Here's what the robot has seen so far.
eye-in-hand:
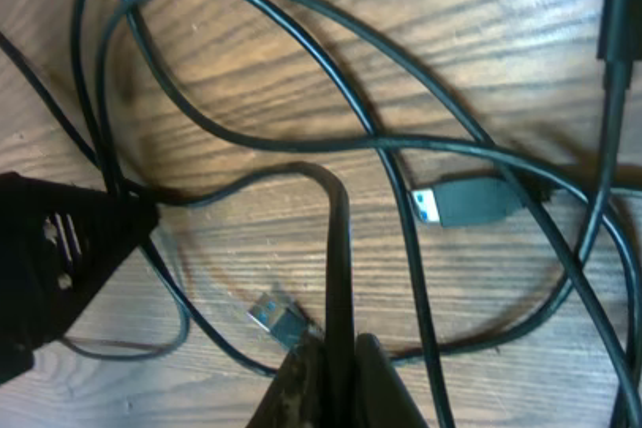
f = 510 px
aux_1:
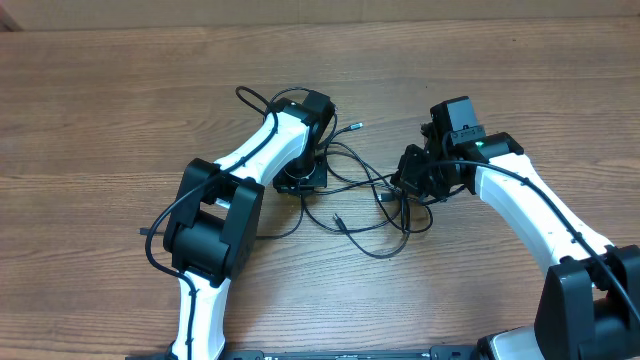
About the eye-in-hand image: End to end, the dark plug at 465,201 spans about 1.5 inches.
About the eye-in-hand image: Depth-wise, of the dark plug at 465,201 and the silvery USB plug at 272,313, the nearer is the dark plug.
